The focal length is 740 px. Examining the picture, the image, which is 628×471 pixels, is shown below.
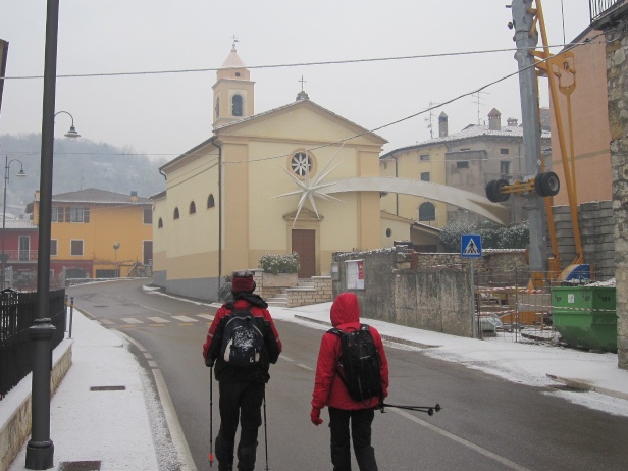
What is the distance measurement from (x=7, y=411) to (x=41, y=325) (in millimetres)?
853

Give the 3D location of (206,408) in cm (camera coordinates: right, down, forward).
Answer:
(-142, 228, 983)

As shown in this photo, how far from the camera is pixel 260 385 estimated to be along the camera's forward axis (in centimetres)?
638

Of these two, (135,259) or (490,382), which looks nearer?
(490,382)

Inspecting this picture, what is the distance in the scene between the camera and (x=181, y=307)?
3367 centimetres

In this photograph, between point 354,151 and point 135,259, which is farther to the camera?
point 135,259

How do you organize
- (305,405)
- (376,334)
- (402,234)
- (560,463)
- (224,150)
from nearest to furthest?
(376,334) → (560,463) → (305,405) → (224,150) → (402,234)

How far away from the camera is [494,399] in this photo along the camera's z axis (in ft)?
35.4

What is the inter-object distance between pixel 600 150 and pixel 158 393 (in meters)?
28.8

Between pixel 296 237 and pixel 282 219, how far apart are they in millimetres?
1210

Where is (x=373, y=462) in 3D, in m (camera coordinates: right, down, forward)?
(0.44, 1.69, 5.59)

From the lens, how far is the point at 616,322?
51.0ft

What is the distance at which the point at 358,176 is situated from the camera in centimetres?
4044

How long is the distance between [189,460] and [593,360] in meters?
10.1

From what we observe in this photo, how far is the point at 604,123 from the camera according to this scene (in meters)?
34.4

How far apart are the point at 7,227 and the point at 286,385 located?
6384 cm

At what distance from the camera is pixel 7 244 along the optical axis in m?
68.4

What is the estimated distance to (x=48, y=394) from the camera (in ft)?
22.2

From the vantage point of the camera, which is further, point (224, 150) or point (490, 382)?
point (224, 150)

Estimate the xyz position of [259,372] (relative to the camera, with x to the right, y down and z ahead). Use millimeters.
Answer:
(-464, 1163, 6321)

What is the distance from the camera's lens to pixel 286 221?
3866 centimetres

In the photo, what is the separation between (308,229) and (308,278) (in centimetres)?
357

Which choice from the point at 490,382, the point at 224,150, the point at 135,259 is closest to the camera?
the point at 490,382
